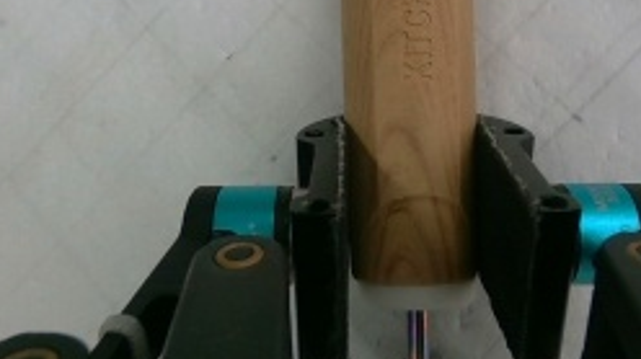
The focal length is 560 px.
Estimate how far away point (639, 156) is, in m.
0.103
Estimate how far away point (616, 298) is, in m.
0.064
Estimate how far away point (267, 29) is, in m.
0.117
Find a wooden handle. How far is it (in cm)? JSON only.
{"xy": [409, 109], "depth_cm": 8.5}
